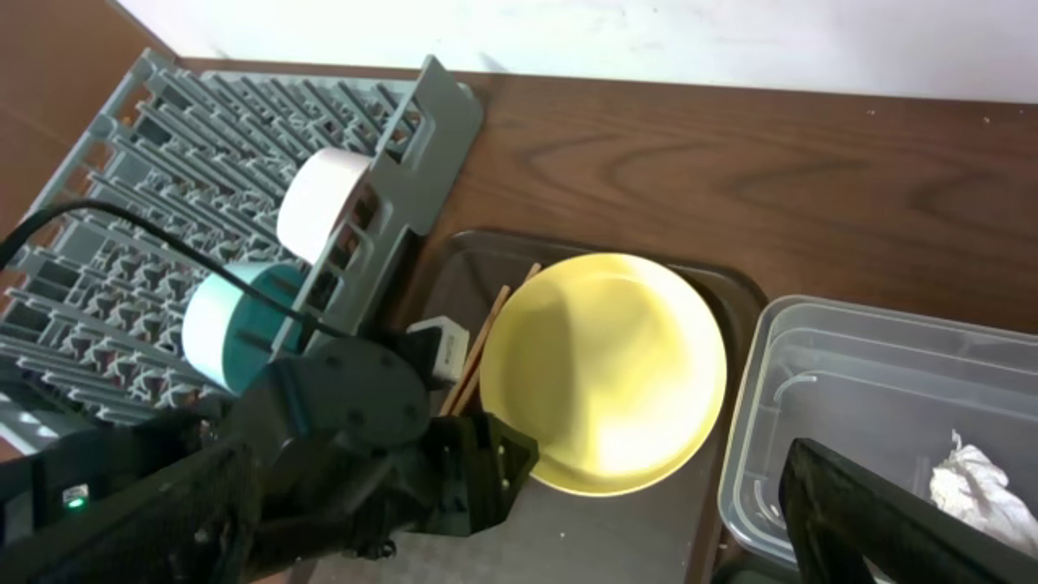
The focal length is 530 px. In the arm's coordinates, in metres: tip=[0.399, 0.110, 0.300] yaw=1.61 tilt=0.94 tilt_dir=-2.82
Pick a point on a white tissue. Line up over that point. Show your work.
White tissue: pixel (970, 495)
Spot straight below the gripper: (677, 531)
Gap right in the picture ≈ 0.162 m
Gap up in the picture ≈ 0.017 m
Picture right, in the arm's axes = (cos(yaw), sin(yaw)) = (cos(1.61), sin(1.61)) = (-0.039, 0.999)
Picture up, in the arm's axes = (-sin(yaw), cos(yaw)) = (-0.999, -0.039)
Move = gap right · picture right + gap up · picture up = 0.162 · (-0.039, 0.999) + 0.017 · (-0.999, -0.039) = (-0.023, 0.161) m
New position = tip + move = (0.399, 0.110) + (-0.023, 0.161) = (0.376, 0.271) m
Length of the move = √((-0.023)² + 0.161²) = 0.163 m
Lined up before moving (within 0.02 m)? 0.163 ≥ 0.02, so no
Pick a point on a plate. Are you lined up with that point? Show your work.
Plate: pixel (604, 372)
Spot straight below the gripper: (677, 531)
Gap right in the picture ≈ -0.042 m
Gap up in the picture ≈ 0.113 m
Picture right, in the arm's axes = (cos(yaw), sin(yaw)) = (cos(1.61), sin(1.61)) = (-0.039, 0.999)
Picture up, in the arm's axes = (-sin(yaw), cos(yaw)) = (-0.999, -0.039)
Move = gap right · picture right + gap up · picture up = -0.042 · (-0.039, 0.999) + 0.113 · (-0.999, -0.039) = (-0.111, -0.046) m
New position = tip + move = (0.399, 0.110) + (-0.111, -0.046) = (0.288, 0.064) m
Length of the move = √((-0.111)² + (-0.046)²) = 0.120 m
Lined up (within 0.02 m)? 0.120 ≥ 0.02, so no
